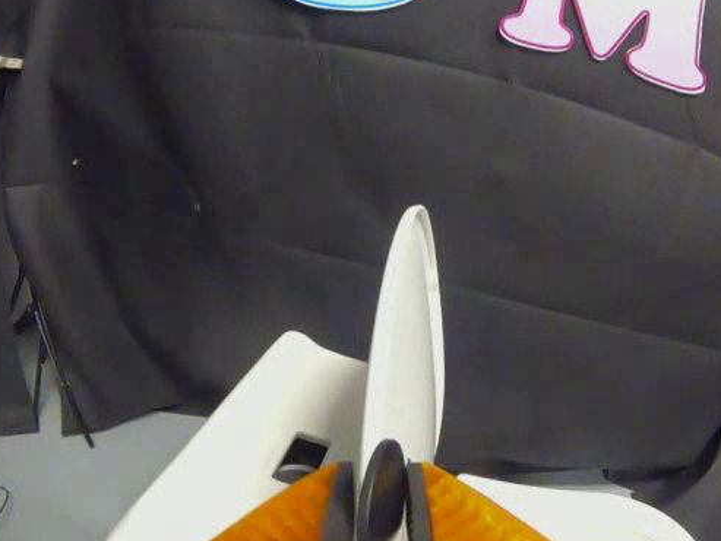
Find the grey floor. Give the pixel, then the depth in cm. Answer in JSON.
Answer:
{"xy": [84, 486], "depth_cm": 114.4}

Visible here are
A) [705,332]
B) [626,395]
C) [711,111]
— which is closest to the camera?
[711,111]

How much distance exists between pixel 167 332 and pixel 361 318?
1.668 ft

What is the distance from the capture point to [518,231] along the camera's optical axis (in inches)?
31.90

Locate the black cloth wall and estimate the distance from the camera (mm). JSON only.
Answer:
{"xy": [610, 281], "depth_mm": 809}

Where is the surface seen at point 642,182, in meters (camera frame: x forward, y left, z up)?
(0.714, -0.499, 0.179)

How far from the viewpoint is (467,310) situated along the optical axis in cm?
90.2

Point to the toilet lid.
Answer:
[407, 338]

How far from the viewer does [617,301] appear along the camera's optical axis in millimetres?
823

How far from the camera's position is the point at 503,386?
38.06 inches

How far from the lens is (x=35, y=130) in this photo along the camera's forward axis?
33.72 inches

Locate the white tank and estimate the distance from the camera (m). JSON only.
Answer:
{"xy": [237, 442], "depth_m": 0.374}

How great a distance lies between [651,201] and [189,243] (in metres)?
0.93

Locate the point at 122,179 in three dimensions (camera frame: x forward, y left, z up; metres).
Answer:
(0.922, 0.526, 0.225)

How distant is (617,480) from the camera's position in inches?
44.53

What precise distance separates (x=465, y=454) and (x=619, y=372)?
0.45 m

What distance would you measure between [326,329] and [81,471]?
105.1cm

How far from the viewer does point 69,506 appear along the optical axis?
1.07 meters

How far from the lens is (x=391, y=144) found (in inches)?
31.11

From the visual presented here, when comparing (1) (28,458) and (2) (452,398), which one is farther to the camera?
(1) (28,458)

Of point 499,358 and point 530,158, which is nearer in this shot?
point 530,158
